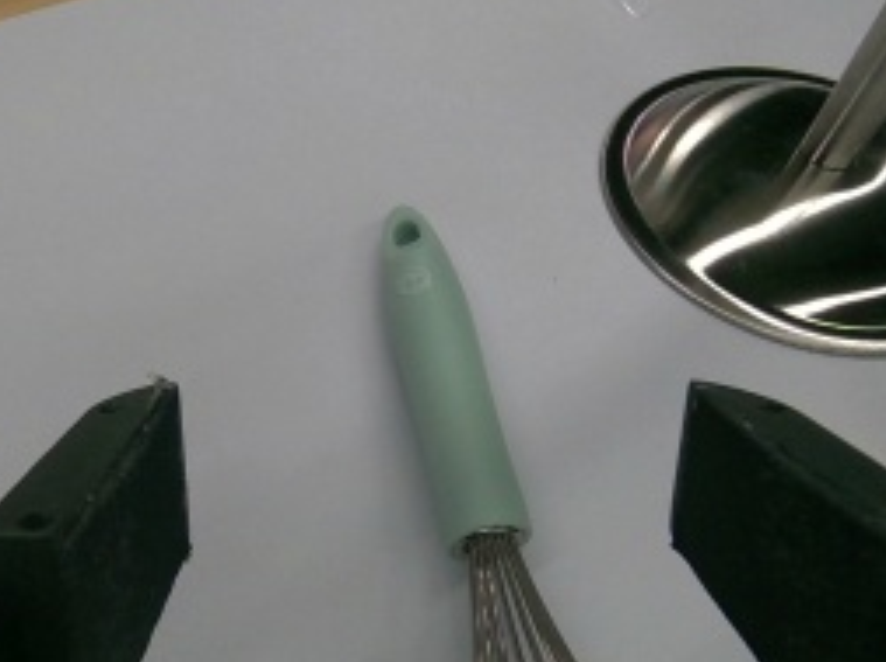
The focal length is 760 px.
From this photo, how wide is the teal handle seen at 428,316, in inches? 0.9 inches.
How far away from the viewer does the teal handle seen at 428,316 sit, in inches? 8.7 inches.
